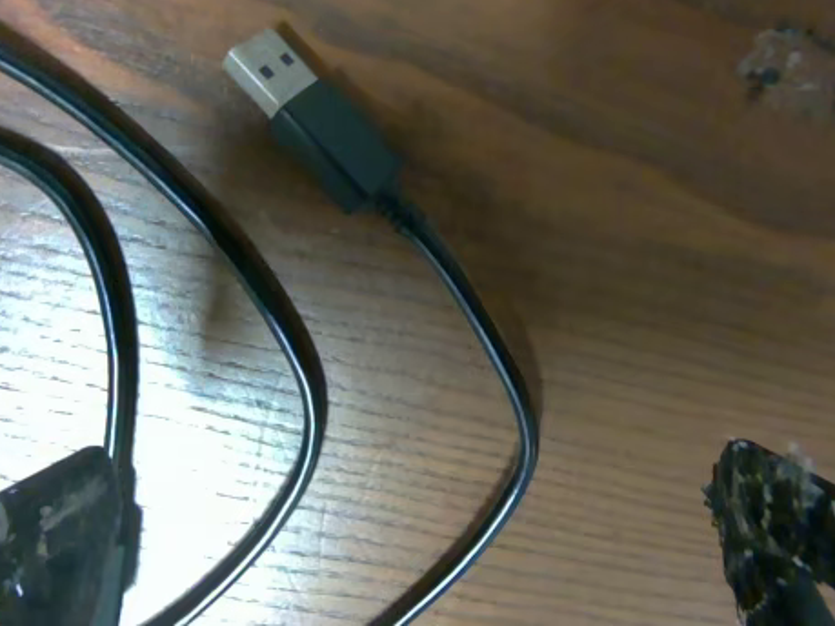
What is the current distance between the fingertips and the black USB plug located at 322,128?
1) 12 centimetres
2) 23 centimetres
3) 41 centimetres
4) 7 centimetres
4

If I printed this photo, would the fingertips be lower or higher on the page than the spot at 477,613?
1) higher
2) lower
1

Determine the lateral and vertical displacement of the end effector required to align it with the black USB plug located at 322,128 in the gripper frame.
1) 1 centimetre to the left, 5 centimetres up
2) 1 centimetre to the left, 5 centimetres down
1

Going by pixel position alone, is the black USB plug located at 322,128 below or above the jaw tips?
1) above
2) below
1

